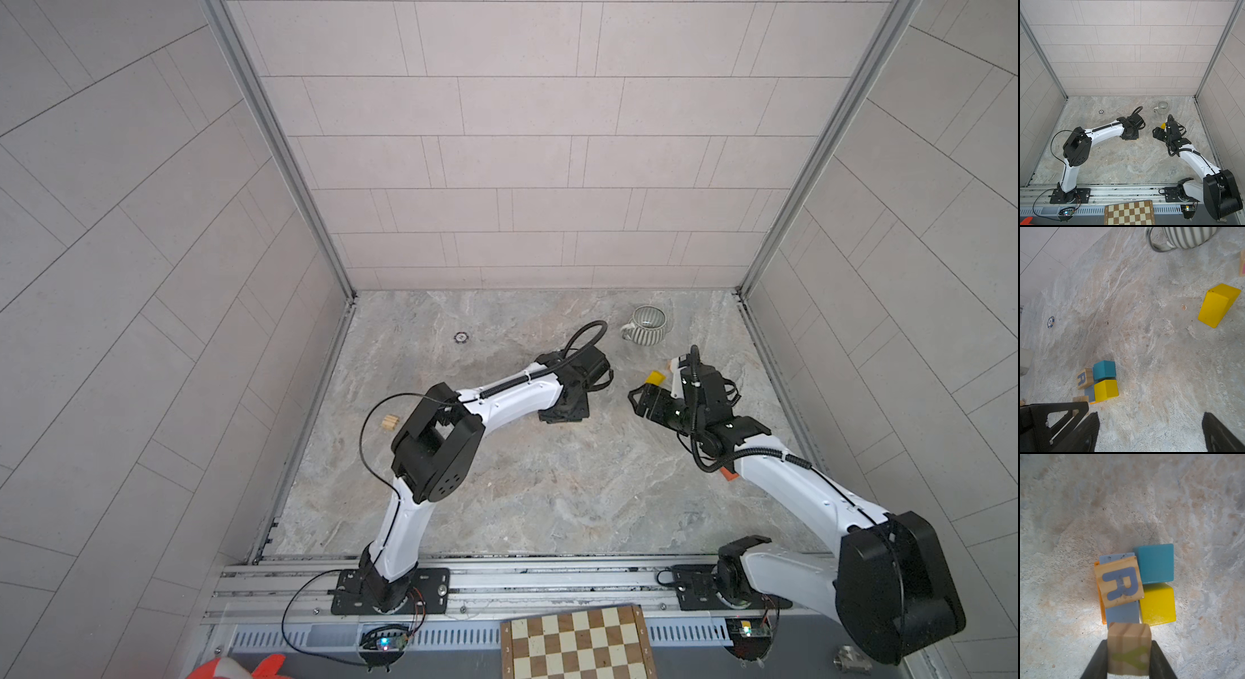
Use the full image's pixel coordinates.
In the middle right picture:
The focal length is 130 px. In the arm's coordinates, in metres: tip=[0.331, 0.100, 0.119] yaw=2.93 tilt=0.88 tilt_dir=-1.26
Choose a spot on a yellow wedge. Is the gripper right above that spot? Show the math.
Yellow wedge: at (1217, 306)
Spot straight below the gripper: (1186, 403)
Error right in the image ≈ 0.056 m
Error up in the image ≈ 0.115 m
Image right, in the arm's axes = (cos(yaw), sin(yaw)) = (cos(2.93), sin(2.93)) = (-0.978, 0.210)
Image up, in the arm's axes = (-sin(yaw), cos(yaw)) = (-0.210, -0.978)
Move = error right × image right + error up × image up = 0.056 × (-0.978, 0.210) + 0.115 × (-0.210, -0.978) = (-0.079, -0.101) m
Goal = tip + move = (0.331, 0.100) + (-0.079, -0.101) = (0.252, -0.001) m
Length of the move = √((-0.079)² + (-0.101)²) = 0.128 m
Lined up (within 0.02 m)? 0.128 ≥ 0.02, so no
